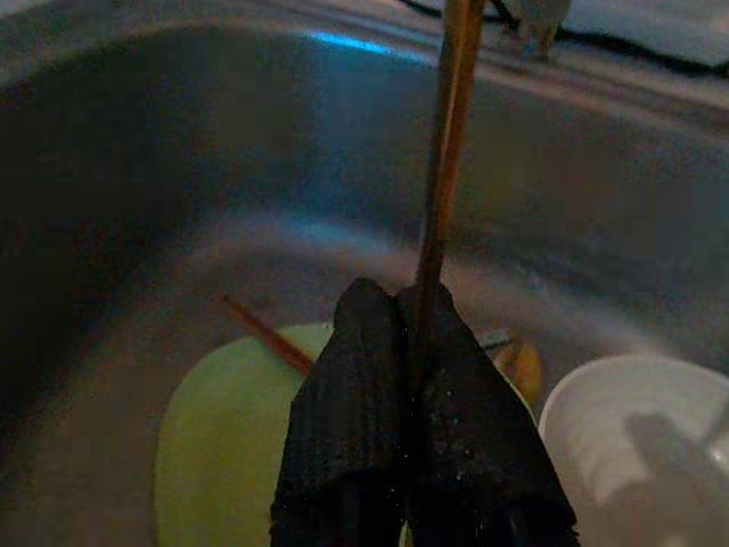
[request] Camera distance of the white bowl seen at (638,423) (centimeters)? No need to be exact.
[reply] That's 28 centimeters.
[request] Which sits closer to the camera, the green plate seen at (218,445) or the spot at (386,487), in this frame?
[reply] the spot at (386,487)
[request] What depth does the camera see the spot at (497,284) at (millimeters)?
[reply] The depth is 372 millimeters.
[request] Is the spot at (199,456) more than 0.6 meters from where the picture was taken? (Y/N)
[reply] N
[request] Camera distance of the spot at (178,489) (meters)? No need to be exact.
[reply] I'd estimate 0.24 meters.
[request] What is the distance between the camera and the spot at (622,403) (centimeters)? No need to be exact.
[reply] About 29 centimeters.
